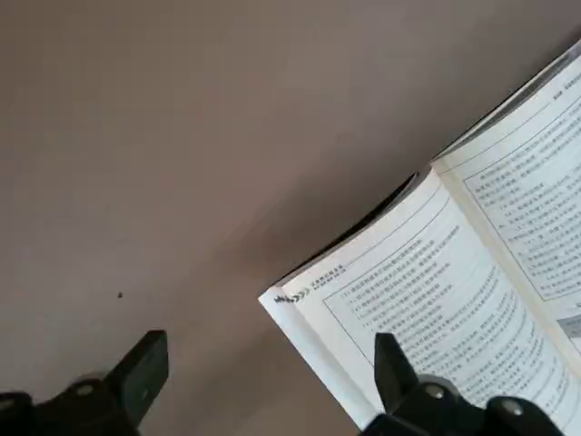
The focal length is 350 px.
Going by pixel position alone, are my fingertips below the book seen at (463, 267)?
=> yes
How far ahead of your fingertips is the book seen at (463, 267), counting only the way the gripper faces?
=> 0.090 metres
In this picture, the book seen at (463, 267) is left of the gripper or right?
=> right
